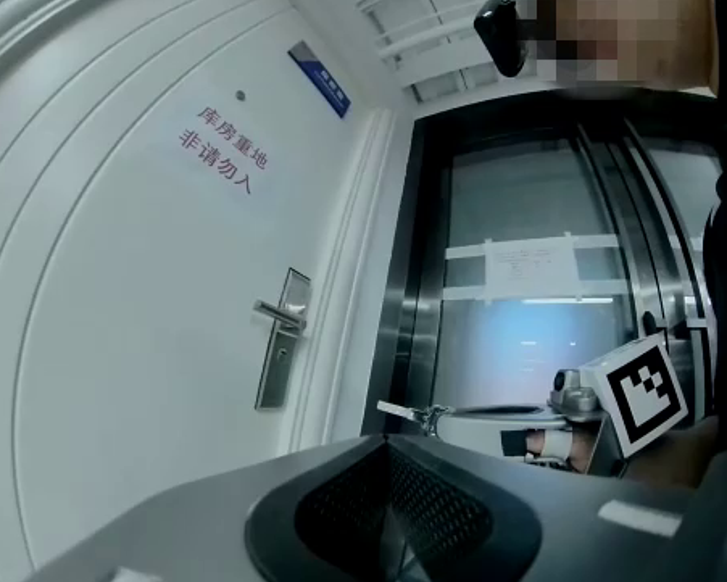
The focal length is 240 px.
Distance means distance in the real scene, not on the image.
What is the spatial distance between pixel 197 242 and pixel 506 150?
133.8 centimetres

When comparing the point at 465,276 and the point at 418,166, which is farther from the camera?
the point at 418,166

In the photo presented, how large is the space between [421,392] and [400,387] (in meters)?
0.08

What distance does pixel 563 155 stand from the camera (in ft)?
2.79

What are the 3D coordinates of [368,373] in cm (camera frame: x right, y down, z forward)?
(1.4, 27.5, 78.0)

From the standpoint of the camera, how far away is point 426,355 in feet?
2.76

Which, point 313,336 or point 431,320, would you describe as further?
point 431,320

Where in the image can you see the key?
(405,411)

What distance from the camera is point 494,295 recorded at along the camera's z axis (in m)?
0.80

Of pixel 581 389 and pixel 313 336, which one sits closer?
pixel 581 389

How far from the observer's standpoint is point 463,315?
834 millimetres

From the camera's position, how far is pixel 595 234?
66.0 cm

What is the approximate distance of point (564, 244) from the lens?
0.71 metres

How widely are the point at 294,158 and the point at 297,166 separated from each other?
2.3cm

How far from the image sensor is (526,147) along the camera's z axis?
38.46 inches

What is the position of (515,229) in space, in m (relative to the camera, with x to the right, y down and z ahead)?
(0.588, -0.255, 0.849)

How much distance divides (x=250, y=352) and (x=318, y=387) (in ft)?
0.64

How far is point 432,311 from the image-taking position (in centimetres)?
89.8
